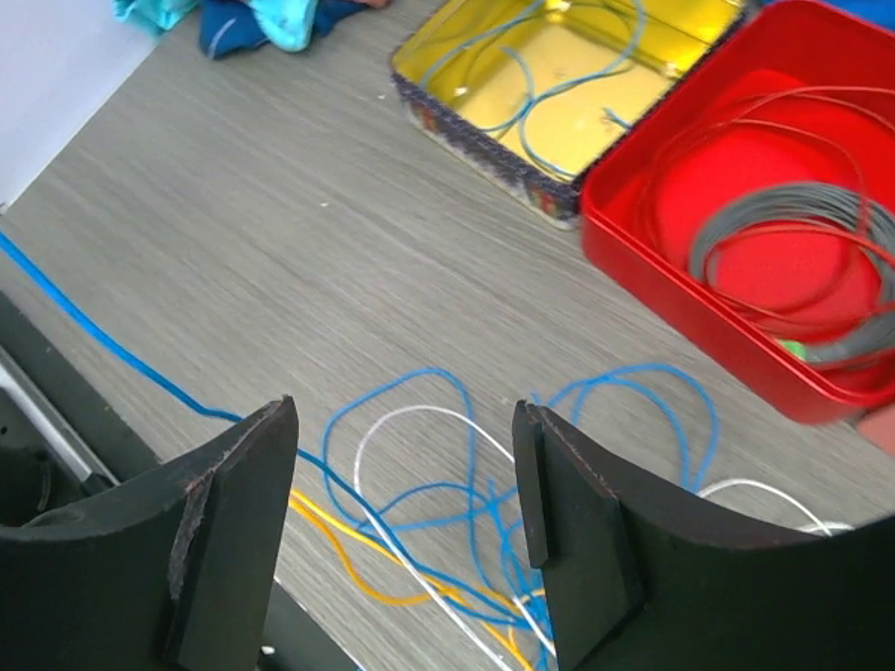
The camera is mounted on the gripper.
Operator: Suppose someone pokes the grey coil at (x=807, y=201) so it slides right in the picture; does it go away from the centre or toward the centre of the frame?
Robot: Away from the centre.
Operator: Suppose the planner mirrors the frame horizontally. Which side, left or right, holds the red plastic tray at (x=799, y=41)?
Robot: Left.
